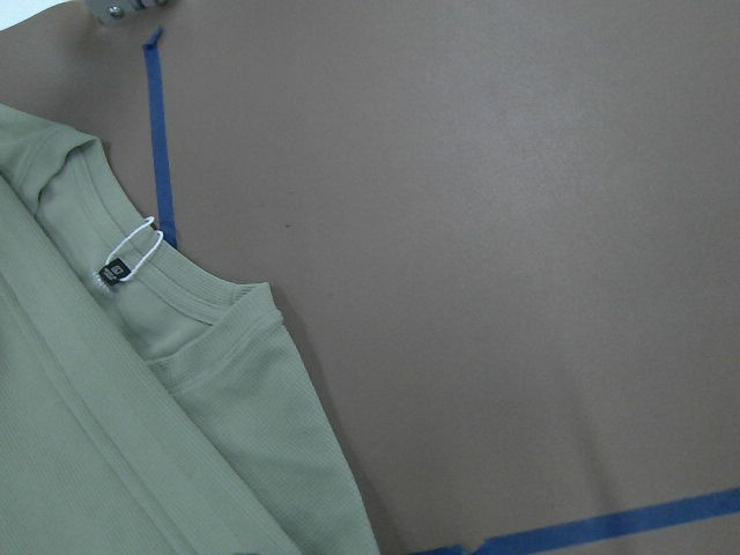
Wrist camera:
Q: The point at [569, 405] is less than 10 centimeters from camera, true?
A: No
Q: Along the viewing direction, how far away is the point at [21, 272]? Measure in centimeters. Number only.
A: 33
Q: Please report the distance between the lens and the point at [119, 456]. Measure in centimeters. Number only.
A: 29
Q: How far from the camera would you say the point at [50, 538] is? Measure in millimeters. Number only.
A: 278
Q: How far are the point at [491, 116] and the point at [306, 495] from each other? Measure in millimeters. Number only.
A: 230
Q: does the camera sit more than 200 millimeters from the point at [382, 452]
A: Yes
